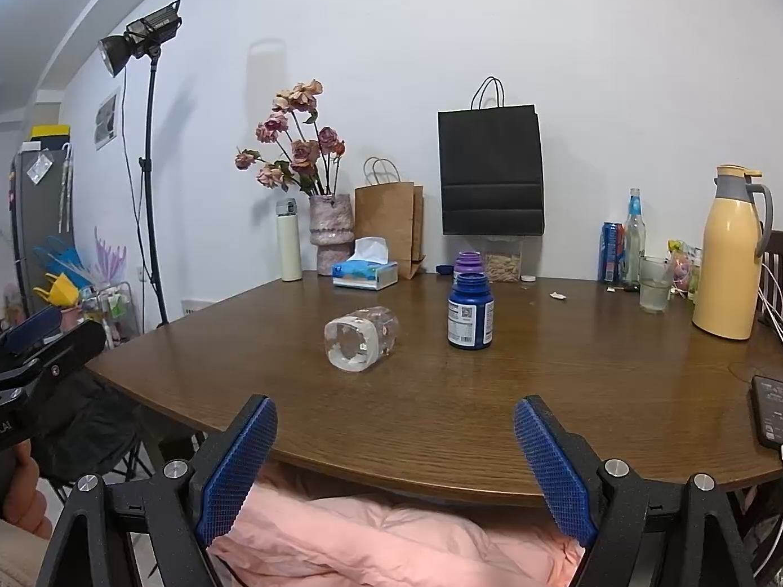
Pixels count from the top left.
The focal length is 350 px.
For a robot that picked up the purple jar near (468, 261), which way would it carry it to reach the cup near (655, 271), left or right in the frame?
right

Imagine someone sliding the blue jar near (471, 304) over to the cup near (655, 271). Right or left, in the image?
right

Which is it for the flower vase near (330, 210) to reach the blue jar near (471, 304): farther from the camera, or closer to it?
closer

Is the blue jar near (471, 304) too wide for a parallel gripper with a 26mm stroke?
yep

If the robot picked up the purple jar near (468, 261) and carried it to the blue jar near (471, 304), would that object end up farther from the camera or closer to it than where it started?
closer

Is the purple jar near (468, 261) sitting left or right of the flower vase near (330, 210) in the photo?
right

Thinking about the flower vase near (330, 210), would the cup near (655, 271) need to go farther away from the camera or closer to the camera to end up in the same spot?
farther

quick one: in the image, would the flower vase near (330, 210) go down or up to get to the blue jar near (471, 304)?
down

